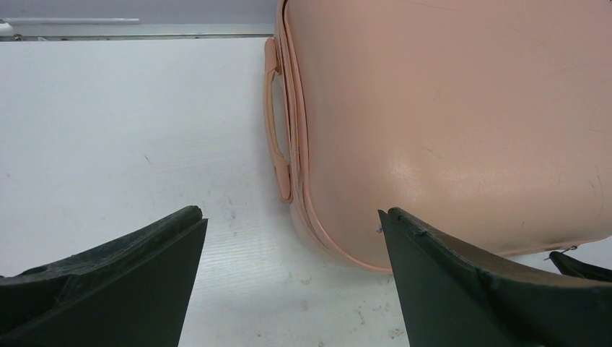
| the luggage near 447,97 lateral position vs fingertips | Right 11.9 cm. |
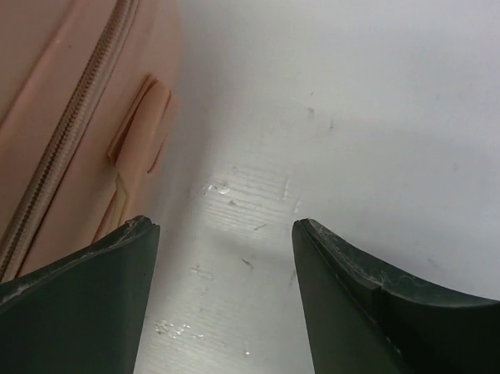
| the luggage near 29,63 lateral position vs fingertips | Left 6.1 cm. |
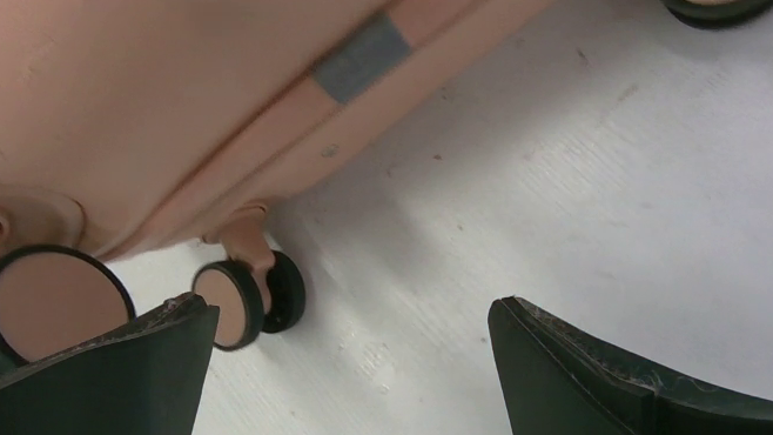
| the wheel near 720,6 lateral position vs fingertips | Right 15.6 cm. |
